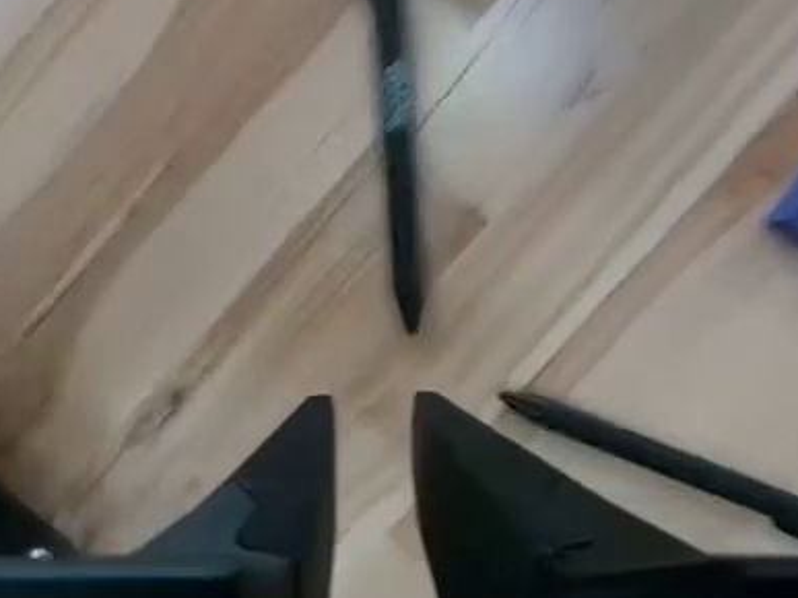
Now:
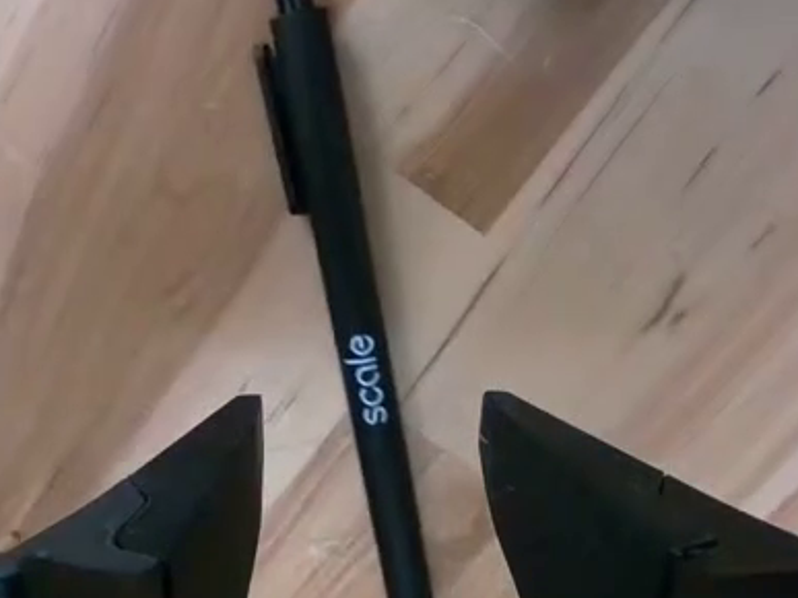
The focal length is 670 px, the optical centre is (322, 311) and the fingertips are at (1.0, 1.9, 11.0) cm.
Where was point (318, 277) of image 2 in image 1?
[370, 40]
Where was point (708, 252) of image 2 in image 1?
[610, 53]
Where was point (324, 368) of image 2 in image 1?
[364, 106]
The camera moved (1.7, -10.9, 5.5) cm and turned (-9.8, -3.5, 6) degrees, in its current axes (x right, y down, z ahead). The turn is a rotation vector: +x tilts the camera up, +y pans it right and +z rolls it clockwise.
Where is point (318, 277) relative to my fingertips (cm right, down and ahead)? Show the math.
Match in image 1: (370, 40)
Lens distortion: small
Corrected for the turn = (370, 40) rotated by (9.8, 3.5, -6) degrees = (380, -113)
Shift in y = -113 − 277 = -390 px
Pixels from centre = -113 − 311 = -424 px
Depth = (focal length × move down − pixels from centre × move ahead) / shift = (670 × (-10.9) − (-424) × 5.5) / (-390) = (-7303 − (-2332)) / (-390) = -4971 / (-390) = 12.7 cm
Right of the camera = (x − centre x) × depth / focal length = (318 − 322) × 12.7 / 670 = -0.1 cm
Down from the camera = (y − centre y) × depth / focal length = (277 − 311) × 12.7 / 670 = -0.6 cm
From the fingertips = (right, down, depth) − fingertips = (-0.1, -0.6, 12.7) − (1.0, 1.9, 11.0) = (-1.1, -2.5, 1.7) cm
Would closing now pinch that exact spot? no
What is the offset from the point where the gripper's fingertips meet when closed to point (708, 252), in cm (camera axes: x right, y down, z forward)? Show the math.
Match in image 1: (610, 53)
Lens distortion: small
Corrected for the turn = (610, 53) rotated by (9.8, 3.5, -6) degrees = (651, -135)
Shift in y = -135 − 252 = -387 px
Pixels from centre = -135 − 311 = -446 px
Depth = (focal length × move down − pixels from centre × move ahead) / shift = (670 × (-10.9) − (-446) × 5.5) / (-387) = (-7303 − (-2453)) / (-387) = -4850 / (-387) = 12.5 cm
Right of the camera = (x − centre x) × depth / focal length = (708 − 322) × 12.5 / 670 = 7.2 cm
Down from the camera = (y − centre y) × depth / focal length = (252 − 311) × 12.5 / 670 = -1.1 cm
From the fingertips = (right, down, depth) − fingertips = (7.2, -1.1, 12.5) − (1.0, 1.9, 11.0) = (6.2, -3.0, 1.5) cm
Would closing now pinch that exact spot? no
